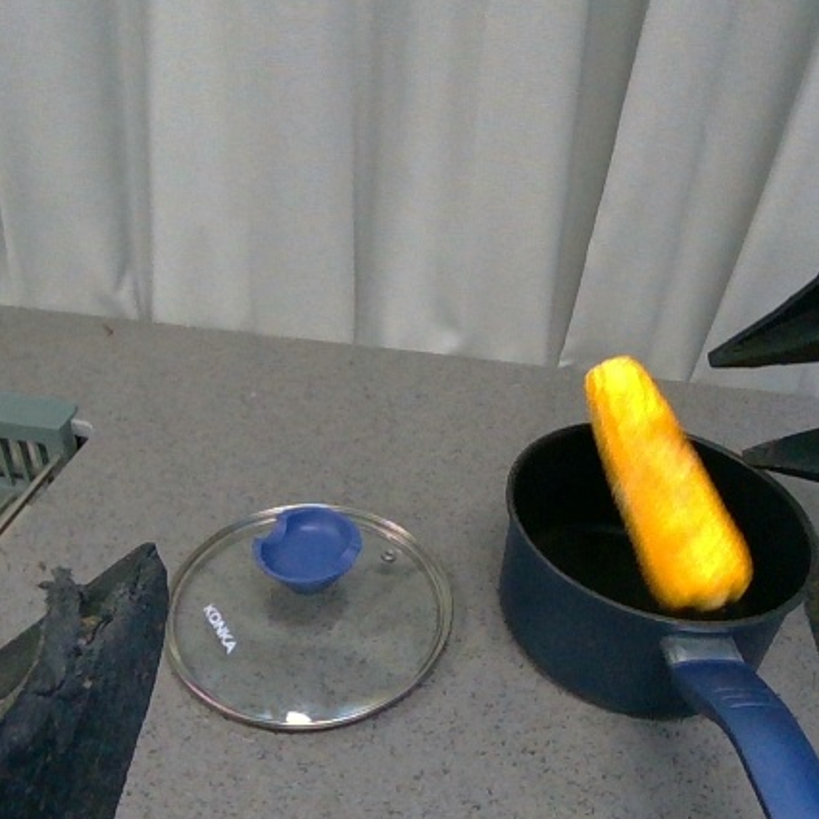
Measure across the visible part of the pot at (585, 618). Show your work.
Physical size: about 12.8 cm
Edges: (657, 718), (812, 529)
Size in pixels = sqrt((812 - 657)^2 + (718 - 529)^2) = 244 px
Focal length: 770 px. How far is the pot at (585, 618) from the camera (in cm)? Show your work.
Distance = focal length * physical size / size in pixels = 770 * 12.8 / 244 = 40.4 cm
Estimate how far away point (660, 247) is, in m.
0.645
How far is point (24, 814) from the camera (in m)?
0.069
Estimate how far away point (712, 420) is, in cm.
66.6
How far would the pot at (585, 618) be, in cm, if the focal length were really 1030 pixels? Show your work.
Distance = focal length * physical size / size in pixels = 1030 * 12.8 / 244 = 54.0 cm
